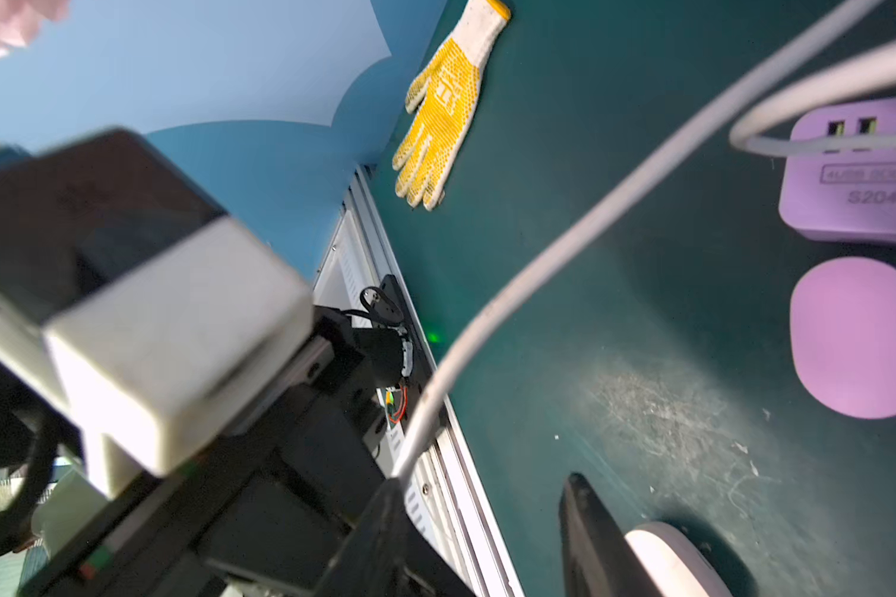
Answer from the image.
[request] Fingertips: closer than 60 centimeters to the yellow-dotted white knit glove? Answer yes or no.
[reply] yes
[request] Identify whether the lilac oval case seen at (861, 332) is left or right of the gripper in the image.
[reply] right
[request] how much distance between gripper fingers and the lilac plastic power strip
Answer in cm. Digits only.
[reply] 18.6
[request] How far does the hand need to go straight ahead to be even with the lilac oval case? Answer in cm. Digits only.
[reply] 7.1
